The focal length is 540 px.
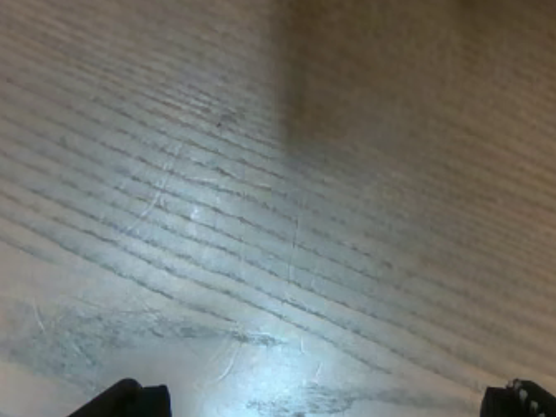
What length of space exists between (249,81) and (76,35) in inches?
2.20

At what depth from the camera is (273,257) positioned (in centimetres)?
19.7

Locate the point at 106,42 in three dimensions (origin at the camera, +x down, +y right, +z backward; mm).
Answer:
(-53, -54, -179)

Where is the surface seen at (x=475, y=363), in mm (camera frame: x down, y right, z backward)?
(62, 79, -206)

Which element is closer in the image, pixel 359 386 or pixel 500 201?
pixel 500 201

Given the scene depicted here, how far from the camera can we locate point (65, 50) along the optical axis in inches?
7.09

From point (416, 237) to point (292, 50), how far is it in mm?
78

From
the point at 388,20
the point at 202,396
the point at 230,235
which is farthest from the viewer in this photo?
the point at 202,396

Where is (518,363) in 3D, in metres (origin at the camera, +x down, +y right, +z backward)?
(0.062, 0.097, -0.206)

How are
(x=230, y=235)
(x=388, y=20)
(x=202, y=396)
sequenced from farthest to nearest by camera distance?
1. (x=202, y=396)
2. (x=230, y=235)
3. (x=388, y=20)

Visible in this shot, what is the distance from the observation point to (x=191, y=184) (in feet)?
0.625

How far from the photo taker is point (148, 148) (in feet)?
0.616

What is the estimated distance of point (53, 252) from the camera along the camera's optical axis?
0.200 meters

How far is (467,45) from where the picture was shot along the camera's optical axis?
0.567 feet

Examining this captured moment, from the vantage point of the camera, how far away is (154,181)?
7.52 inches

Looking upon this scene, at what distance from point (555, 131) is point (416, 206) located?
0.054 m

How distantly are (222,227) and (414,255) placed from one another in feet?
0.231

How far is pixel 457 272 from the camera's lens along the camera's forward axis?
0.642 ft

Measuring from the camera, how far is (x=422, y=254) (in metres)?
0.194

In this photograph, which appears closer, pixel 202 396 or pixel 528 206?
pixel 528 206

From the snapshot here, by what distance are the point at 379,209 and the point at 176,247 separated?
0.074m

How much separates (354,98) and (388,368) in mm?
106
